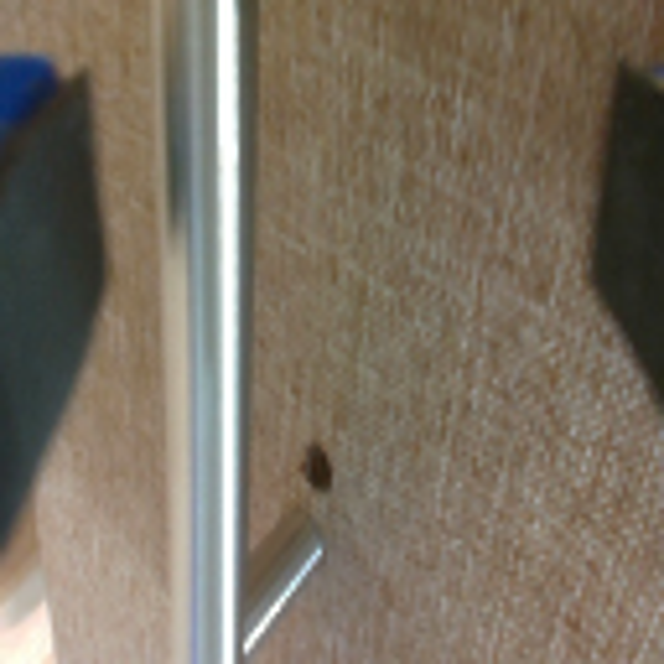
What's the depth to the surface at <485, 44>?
about 229 millimeters
